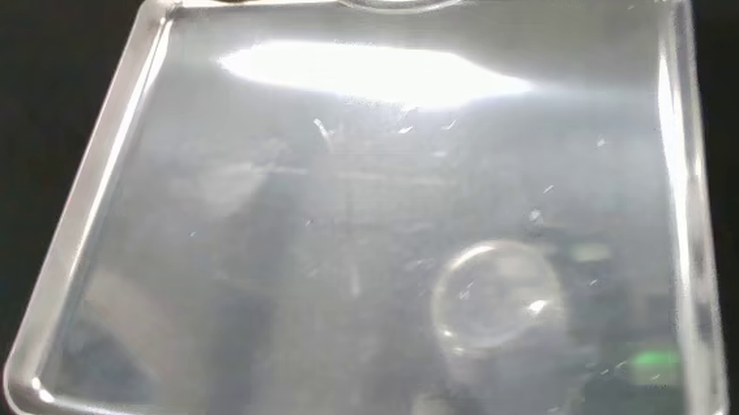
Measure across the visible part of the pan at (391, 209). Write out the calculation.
Real size ≈ 19.0 cm
Edges: (56, 238), (705, 205)
Size in the image = √((705 − 56)² + (238 − 205)²) = 650 px
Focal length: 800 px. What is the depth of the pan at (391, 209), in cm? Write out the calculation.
Distance from the camera = focal length × real size ÷ size in the image = 800 × 19.0 ÷ 650 = 23.4 cm
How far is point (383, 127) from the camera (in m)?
0.248
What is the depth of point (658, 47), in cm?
24.3
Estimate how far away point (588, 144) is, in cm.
23.1
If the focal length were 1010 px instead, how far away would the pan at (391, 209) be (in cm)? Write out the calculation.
Distance from the camera = focal length × real size ÷ size in the image = 1010 × 19.0 ÷ 650 = 29.5 cm
